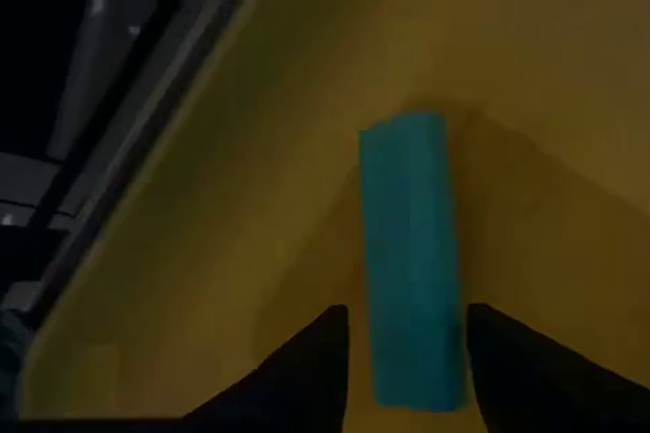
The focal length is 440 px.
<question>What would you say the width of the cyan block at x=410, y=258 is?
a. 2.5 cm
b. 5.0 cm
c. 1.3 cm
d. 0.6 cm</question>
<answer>a. 2.5 cm</answer>
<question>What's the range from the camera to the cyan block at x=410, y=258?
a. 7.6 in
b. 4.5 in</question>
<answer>b. 4.5 in</answer>
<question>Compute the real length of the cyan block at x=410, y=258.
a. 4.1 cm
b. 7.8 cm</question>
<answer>b. 7.8 cm</answer>
